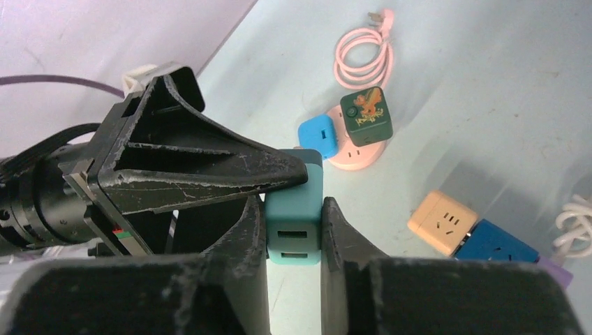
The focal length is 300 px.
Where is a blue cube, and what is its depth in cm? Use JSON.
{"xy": [317, 134], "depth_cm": 44.5}
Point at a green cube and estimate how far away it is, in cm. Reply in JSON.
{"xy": [364, 109], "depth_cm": 38.4}
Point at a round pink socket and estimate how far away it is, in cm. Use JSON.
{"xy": [354, 157], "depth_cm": 43.3}
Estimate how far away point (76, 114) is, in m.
0.569
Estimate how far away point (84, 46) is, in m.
0.513
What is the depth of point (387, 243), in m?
0.416
